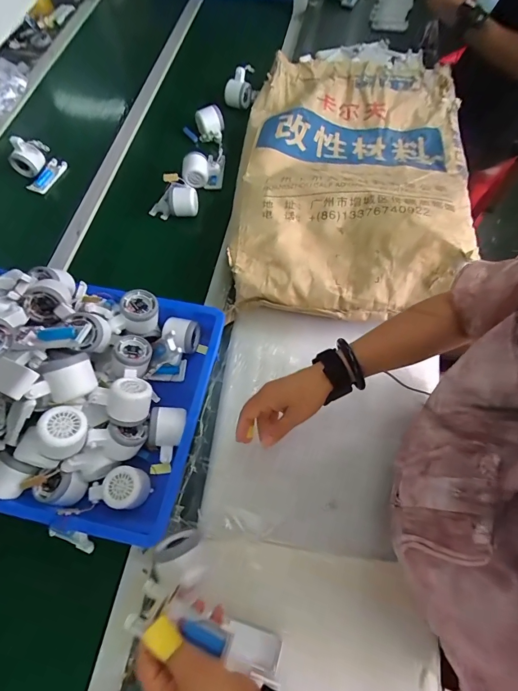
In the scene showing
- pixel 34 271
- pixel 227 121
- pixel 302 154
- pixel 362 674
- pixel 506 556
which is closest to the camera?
pixel 506 556

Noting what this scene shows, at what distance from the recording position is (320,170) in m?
0.710

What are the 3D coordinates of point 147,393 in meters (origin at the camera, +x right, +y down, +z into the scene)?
(-0.161, 0.069, 0.507)

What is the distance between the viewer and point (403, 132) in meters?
0.814

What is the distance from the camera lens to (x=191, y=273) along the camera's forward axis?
2.340ft

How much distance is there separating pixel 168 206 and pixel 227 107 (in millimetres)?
355

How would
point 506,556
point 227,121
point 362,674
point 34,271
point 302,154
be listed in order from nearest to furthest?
1. point 506,556
2. point 362,674
3. point 34,271
4. point 302,154
5. point 227,121

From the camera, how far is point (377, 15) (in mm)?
1042

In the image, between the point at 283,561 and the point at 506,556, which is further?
the point at 283,561

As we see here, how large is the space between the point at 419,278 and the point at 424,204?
0.457 feet

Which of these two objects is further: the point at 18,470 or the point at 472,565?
the point at 18,470

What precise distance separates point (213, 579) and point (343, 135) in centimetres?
90.9

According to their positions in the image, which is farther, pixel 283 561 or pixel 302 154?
pixel 302 154

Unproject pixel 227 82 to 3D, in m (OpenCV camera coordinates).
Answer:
(-0.078, -0.646, 0.861)

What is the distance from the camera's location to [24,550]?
64.3 cm

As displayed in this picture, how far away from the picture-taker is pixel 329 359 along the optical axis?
0.453 meters

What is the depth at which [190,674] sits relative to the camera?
0.295 metres

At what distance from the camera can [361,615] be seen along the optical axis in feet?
1.589

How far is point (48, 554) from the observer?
65.7 cm

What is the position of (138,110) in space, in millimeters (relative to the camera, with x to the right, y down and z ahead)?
(-316, -619, 923)

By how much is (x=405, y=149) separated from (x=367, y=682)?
38.18 inches

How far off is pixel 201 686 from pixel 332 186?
27.86 inches

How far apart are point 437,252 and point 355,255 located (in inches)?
5.24
